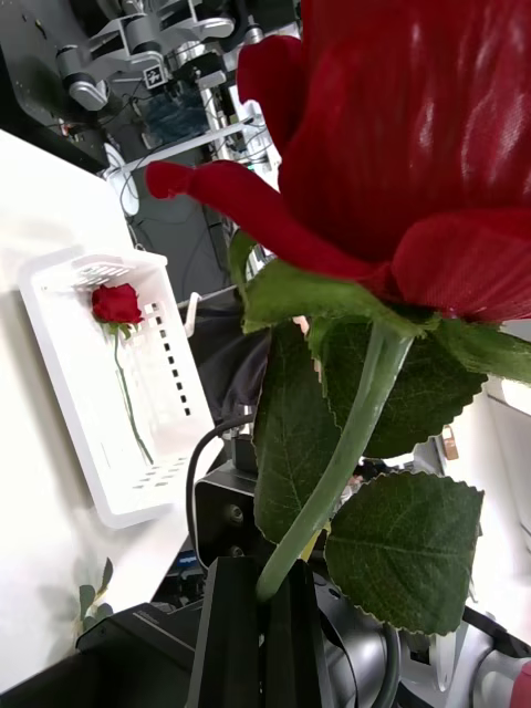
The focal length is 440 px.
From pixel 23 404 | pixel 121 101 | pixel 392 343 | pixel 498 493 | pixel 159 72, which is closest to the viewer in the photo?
pixel 392 343

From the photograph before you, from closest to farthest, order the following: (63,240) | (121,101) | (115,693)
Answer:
(115,693), (63,240), (121,101)

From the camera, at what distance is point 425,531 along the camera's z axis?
91 mm

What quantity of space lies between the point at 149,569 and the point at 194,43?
7.525 feet

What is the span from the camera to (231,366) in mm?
1285

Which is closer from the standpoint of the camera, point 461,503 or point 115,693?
point 461,503

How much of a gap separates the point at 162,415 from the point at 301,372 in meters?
0.762

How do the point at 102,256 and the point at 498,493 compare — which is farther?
the point at 498,493

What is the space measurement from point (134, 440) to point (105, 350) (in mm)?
160

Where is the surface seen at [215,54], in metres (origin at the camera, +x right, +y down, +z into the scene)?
(-0.211, -1.318, 1.887)

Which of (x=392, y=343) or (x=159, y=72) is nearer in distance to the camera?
(x=392, y=343)

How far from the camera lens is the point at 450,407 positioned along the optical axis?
9.3 cm

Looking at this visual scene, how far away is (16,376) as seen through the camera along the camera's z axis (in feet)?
1.701

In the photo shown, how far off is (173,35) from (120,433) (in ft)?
6.729

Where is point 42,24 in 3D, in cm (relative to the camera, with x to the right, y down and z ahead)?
(-105.0, -157.1, 204.4)

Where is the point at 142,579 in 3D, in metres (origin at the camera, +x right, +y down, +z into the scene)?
(-0.184, 0.343, 0.656)

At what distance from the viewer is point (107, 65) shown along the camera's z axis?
1.960 meters

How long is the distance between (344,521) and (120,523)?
1.796 feet

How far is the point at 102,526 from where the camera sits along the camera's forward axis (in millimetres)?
600

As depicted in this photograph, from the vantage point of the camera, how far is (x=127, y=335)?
2.534ft

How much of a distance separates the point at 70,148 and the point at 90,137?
0.753 ft

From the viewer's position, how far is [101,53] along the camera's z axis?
6.342ft

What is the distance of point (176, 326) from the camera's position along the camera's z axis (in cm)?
80.6
